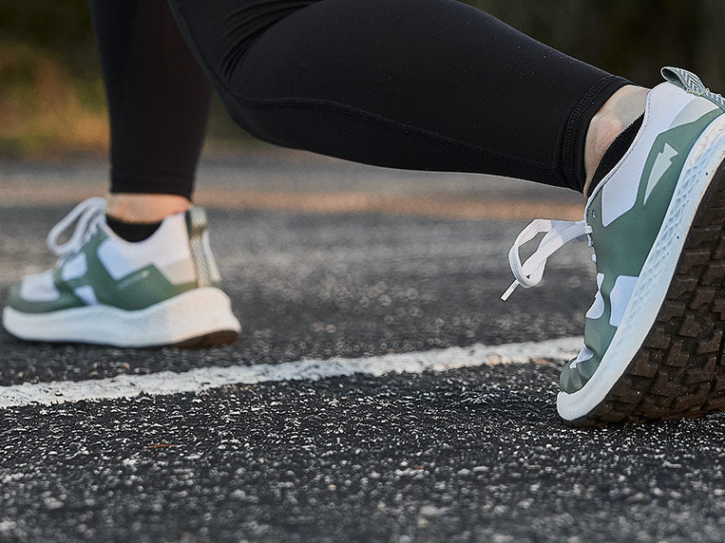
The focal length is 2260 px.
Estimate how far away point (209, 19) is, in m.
1.669
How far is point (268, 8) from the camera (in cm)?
164.9
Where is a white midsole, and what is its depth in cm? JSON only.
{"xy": [662, 257], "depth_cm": 150.8}
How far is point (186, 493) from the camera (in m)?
1.441
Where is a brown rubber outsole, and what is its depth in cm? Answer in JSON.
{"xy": [717, 286], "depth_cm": 151.9}
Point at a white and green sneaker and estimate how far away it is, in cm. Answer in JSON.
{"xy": [677, 256], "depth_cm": 150.2}
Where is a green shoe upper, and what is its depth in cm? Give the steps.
Position in the image: (625, 212)
Edge pixels: (562, 387), (694, 77)
Size in pixels = √((694 - 562)² + (387 - 77)²) = 337 px
Actual size ≈ 22.7 cm
Depth = focal length × actual size / size in pixels = 2260 × 22.7 / 337 = 152.2 cm
